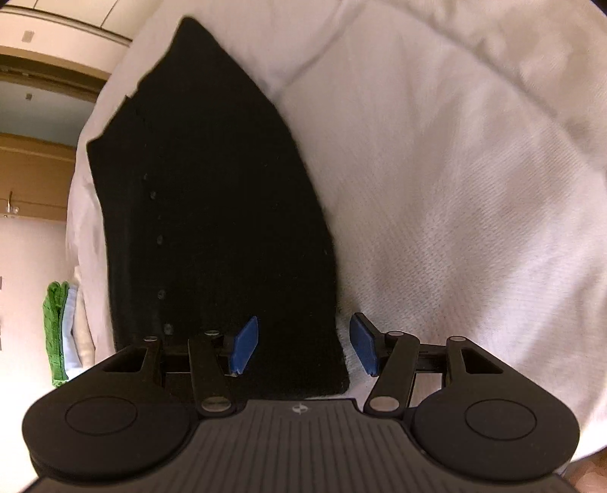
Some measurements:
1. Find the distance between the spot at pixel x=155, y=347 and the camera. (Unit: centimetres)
8.2 centimetres.
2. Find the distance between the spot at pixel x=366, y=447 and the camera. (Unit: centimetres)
4.4 centimetres.
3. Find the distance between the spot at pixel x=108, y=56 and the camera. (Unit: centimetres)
132.6 centimetres.
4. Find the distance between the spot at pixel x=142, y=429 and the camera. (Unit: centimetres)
4.3 centimetres.
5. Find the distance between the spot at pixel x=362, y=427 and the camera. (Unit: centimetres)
5.0 centimetres.
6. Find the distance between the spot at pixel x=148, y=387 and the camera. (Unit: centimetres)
5.8 centimetres.
